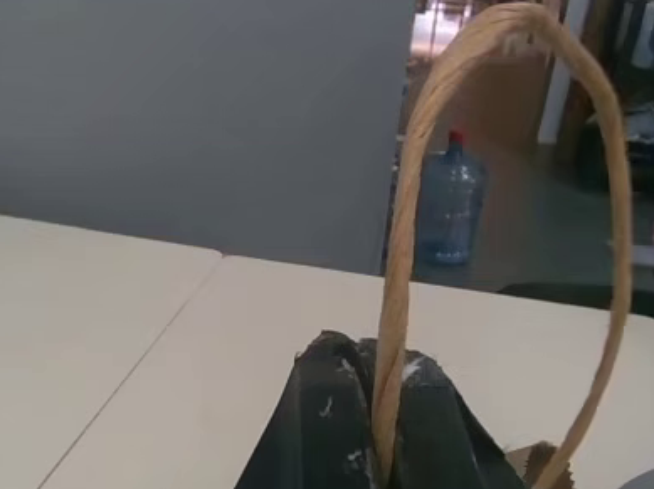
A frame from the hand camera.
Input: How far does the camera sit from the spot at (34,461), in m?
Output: roughly 0.362 meters
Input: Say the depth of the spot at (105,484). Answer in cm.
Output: roughly 35.0 centimeters
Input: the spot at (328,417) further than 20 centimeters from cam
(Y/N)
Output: N
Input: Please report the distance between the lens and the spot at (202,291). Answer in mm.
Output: roughly 557 millimeters
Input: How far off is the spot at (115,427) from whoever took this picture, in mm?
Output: roughly 394 millimeters
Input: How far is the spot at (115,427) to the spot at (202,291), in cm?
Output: roughly 17.9 centimeters
